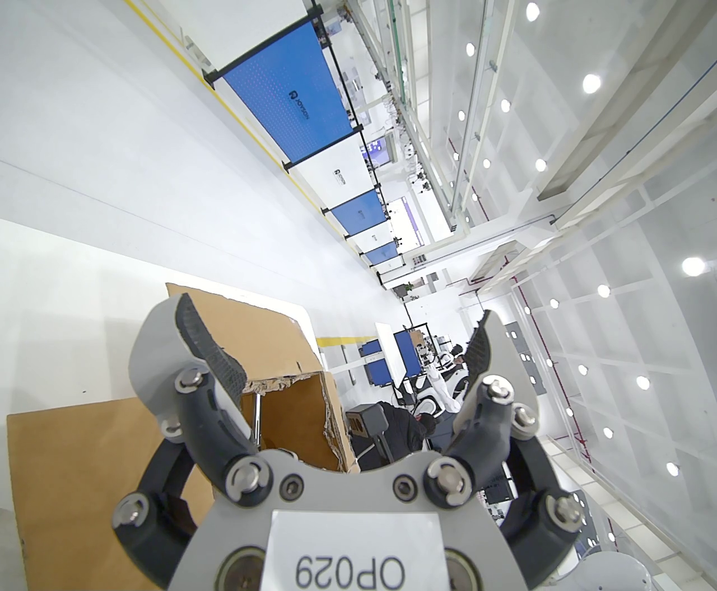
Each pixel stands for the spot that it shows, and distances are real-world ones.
Measure point (335,203) to point (472,312), straight line. Tell me briefly.
=> Looks like 5.10 meters.
Give the depth of point (586,118) relative to the camera. Tell me briefly.
=> 3.18 meters, roughly.
How far from point (254,244) is point (548,359)? Tell me briefly.
=> Close to 8.62 meters.
How far into the scene is point (475,137), counting from the camera? Tell me briefly.
=> The depth is 5.72 meters.
Could you estimate how far point (472,312) is from the camera? Tell me briefly.
=> It's about 7.52 meters away.
What distance is point (548,359) from the camera at? Tell me briefly.
=> Depth: 7.45 meters.
What's the 3D distance point (620,281) to point (586,118)? Tell me briefly.
=> Best guess: 2.78 meters.
